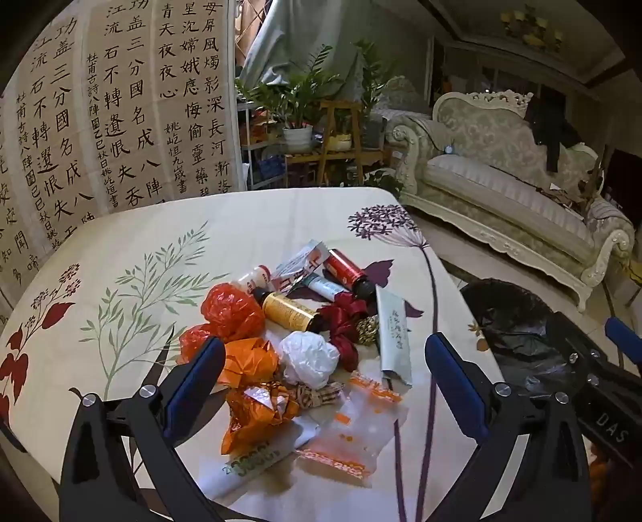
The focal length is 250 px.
<question>Estimate the distance from the camera to the spot at pixel x=397, y=130.</question>
<answer>Approximately 138.3cm</answer>
<question>Quick one: depth of the spot at pixel x=238, y=250?</question>
<answer>Approximately 30.1cm</answer>
<question>Which one is less deep in the scene, the spot at pixel x=317, y=300 or the spot at pixel x=207, y=205?</question>
<answer>The spot at pixel x=317, y=300</answer>
<question>Say how much deeper the spot at pixel x=382, y=195 sits than the spot at pixel x=255, y=305.</question>
<answer>Approximately 24.2cm</answer>
